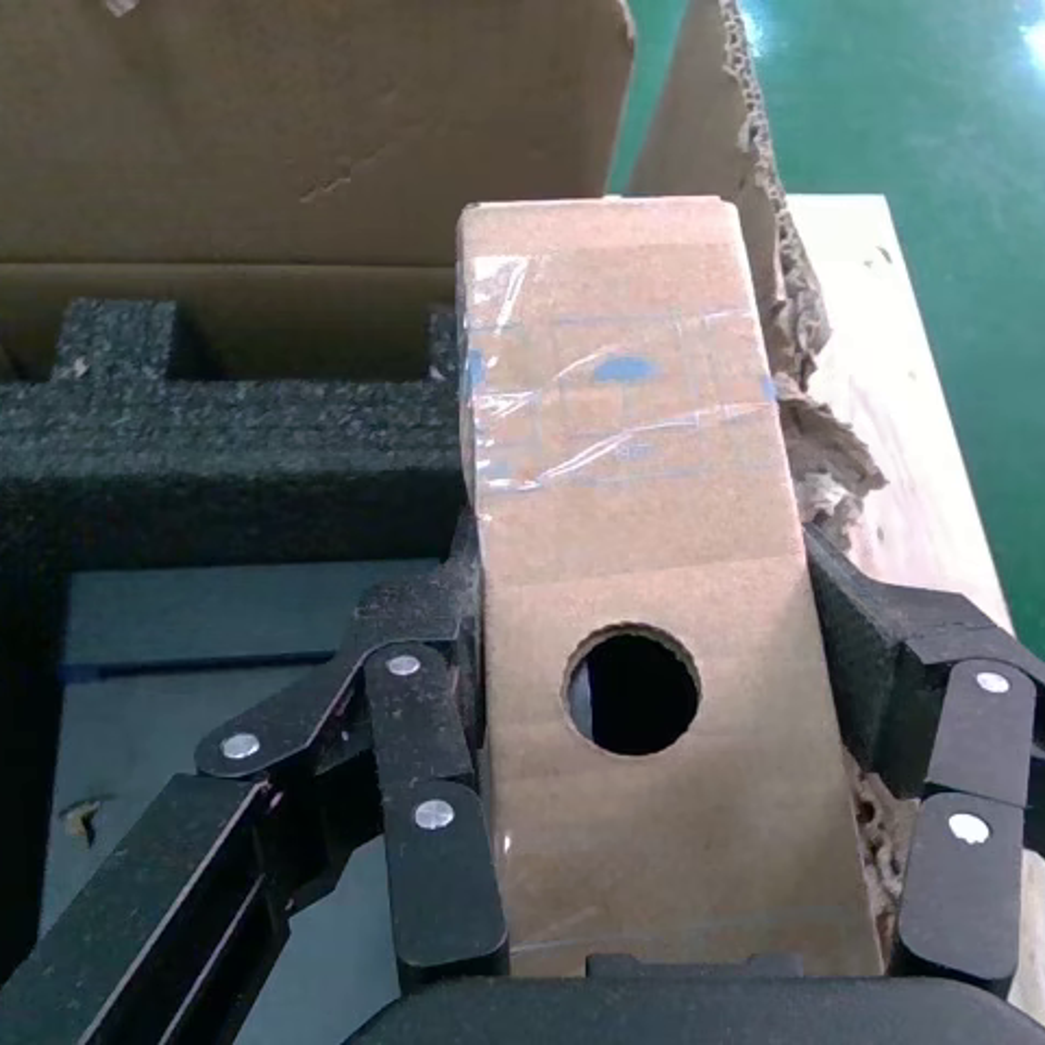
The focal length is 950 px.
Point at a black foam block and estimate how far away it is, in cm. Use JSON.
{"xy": [125, 469], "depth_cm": 34.6}
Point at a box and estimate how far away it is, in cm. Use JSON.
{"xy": [220, 153], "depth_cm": 32.9}
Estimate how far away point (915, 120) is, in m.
1.53
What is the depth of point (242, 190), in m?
0.34
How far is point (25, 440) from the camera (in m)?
0.34
